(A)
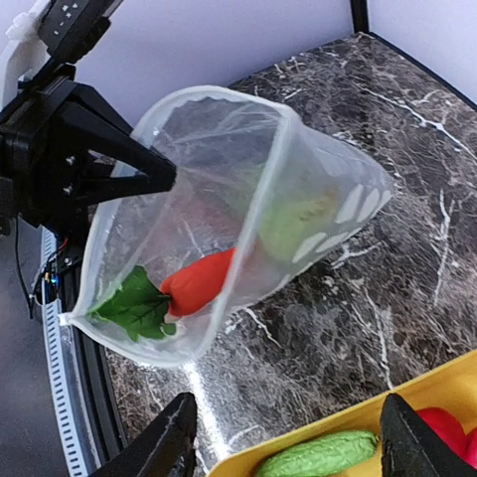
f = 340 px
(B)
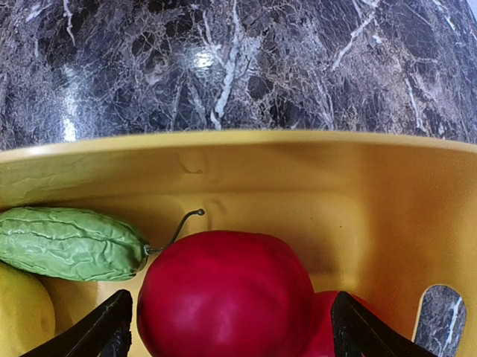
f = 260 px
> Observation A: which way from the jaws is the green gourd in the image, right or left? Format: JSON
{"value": "right"}
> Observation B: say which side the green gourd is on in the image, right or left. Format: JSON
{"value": "left"}
